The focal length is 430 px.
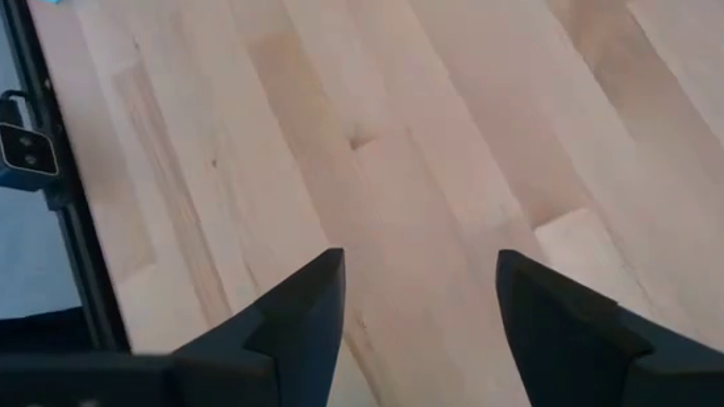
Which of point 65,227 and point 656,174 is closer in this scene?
point 656,174

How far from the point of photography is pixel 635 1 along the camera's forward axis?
319 millimetres

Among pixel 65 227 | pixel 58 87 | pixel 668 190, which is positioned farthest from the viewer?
pixel 58 87

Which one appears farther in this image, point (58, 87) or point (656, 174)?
point (58, 87)

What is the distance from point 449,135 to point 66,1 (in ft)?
1.332

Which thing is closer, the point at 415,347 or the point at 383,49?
the point at 415,347

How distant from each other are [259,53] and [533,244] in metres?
0.280

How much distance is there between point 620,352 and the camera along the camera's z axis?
0.192 feet

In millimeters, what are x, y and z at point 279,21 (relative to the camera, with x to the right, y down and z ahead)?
(-72, -161, 383)

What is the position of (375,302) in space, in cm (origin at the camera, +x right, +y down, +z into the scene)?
(1.1, 7.5, 32.5)

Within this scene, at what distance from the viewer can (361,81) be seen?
14.05 inches

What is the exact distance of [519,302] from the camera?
9.0cm

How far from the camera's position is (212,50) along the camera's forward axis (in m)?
0.393

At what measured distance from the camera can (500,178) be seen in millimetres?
320

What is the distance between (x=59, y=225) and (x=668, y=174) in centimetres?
49.8

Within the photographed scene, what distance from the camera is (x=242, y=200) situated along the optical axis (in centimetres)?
36.2

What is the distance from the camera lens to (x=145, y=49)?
409 mm

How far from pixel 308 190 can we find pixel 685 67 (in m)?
0.300

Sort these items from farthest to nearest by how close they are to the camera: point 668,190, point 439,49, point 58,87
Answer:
point 58,87
point 439,49
point 668,190

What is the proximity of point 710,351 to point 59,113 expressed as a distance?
50.8 cm

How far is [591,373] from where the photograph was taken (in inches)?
2.56

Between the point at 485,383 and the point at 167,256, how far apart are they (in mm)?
275

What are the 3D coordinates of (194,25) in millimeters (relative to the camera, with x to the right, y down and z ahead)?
(-154, -164, 402)
